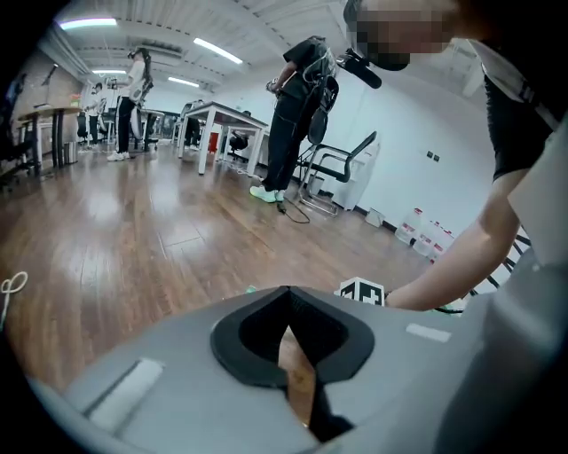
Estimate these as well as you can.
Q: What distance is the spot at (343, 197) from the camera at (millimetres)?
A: 1826
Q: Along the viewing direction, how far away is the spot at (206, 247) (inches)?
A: 18.9
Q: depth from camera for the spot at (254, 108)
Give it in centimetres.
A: 258.1
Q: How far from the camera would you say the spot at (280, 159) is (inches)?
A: 35.7
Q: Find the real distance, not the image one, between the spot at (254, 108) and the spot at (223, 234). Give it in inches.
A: 139.9
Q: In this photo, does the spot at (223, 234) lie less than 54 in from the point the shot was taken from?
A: Yep.
